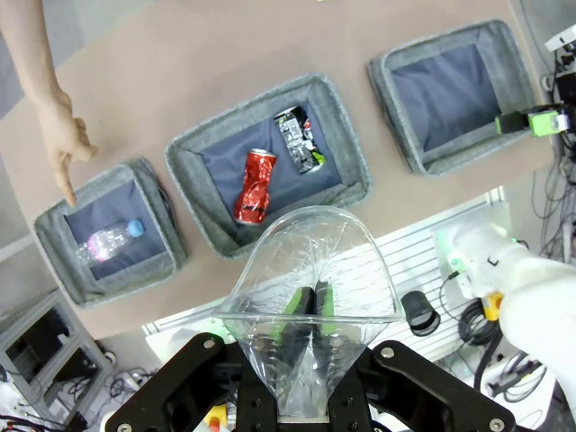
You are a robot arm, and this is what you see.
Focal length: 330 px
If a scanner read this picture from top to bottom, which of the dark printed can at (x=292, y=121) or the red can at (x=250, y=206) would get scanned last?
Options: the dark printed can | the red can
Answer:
the red can
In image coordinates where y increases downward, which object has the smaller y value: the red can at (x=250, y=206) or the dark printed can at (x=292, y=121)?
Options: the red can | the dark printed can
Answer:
the dark printed can
